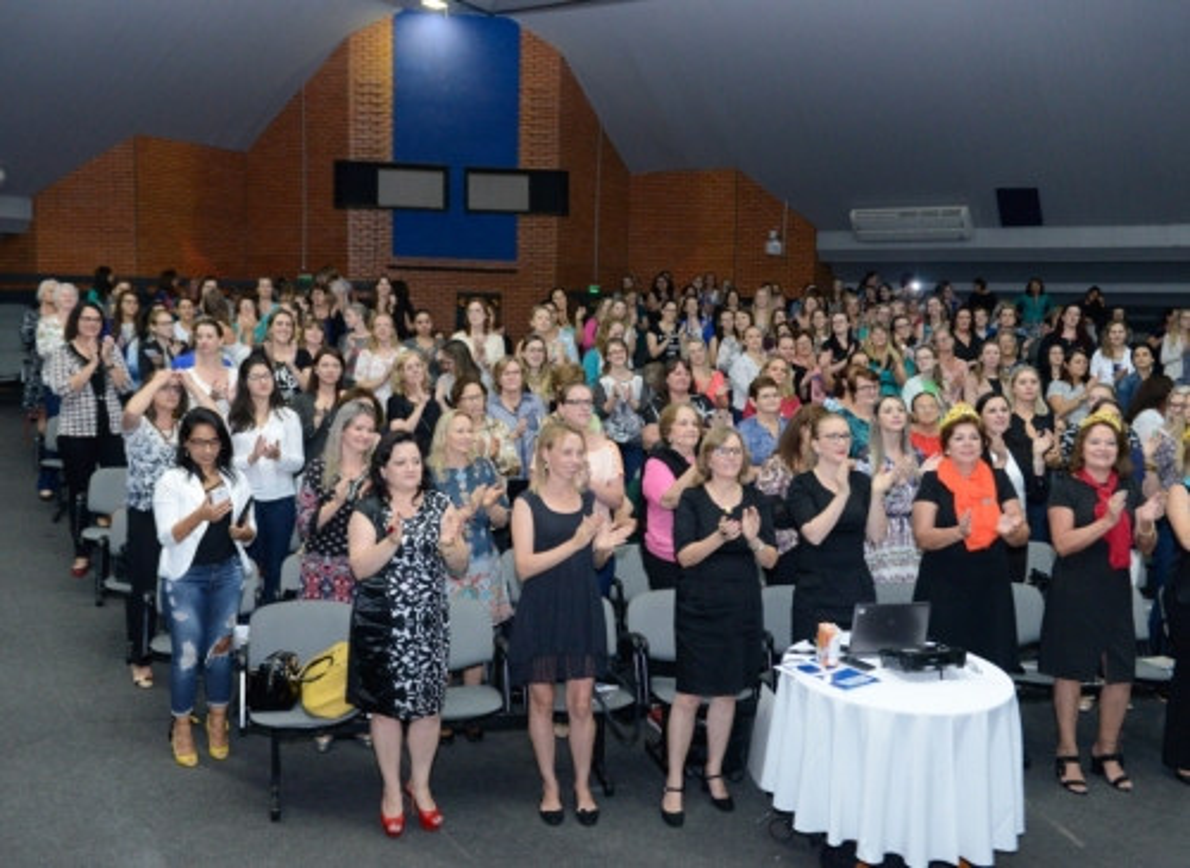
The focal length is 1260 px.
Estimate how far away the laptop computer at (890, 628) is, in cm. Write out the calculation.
Edges: (852, 630), (928, 627)
Physical size ≈ 27.9 cm
Size in the image = √((928 - 852)² + (630 - 627)²) = 76 px
Distance = focal length × physical size / size in the image = 1260 × 27.9 / 76 = 462.6 cm
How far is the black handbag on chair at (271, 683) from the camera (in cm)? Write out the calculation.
Edges: (276, 650), (276, 711)
Physical size ≈ 22.9 cm
Size in the image = 711 - 650 = 61 px
Distance = focal length × physical size / size in the image = 1260 × 22.9 / 61 = 473.0 cm
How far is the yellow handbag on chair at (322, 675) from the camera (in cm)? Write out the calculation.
Edges: (336, 642), (336, 719)
Physical size ≈ 29.1 cm
Size in the image = 719 - 642 = 77 px
Distance = focal length × physical size / size in the image = 1260 × 29.1 / 77 = 476.2 cm
